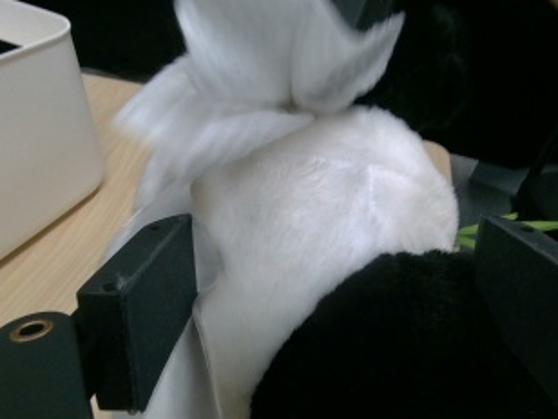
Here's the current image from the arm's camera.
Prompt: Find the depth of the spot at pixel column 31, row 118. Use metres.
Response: 0.287 m.

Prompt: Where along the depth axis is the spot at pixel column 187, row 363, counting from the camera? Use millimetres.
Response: Maybe 95 mm.

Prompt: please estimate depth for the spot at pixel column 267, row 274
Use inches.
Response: I'd say 4.3 in.

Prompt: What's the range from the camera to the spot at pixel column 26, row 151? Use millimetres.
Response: Somewhere near 293 mm.

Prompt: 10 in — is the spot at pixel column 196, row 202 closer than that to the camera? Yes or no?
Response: yes

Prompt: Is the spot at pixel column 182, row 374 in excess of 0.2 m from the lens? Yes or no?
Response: no

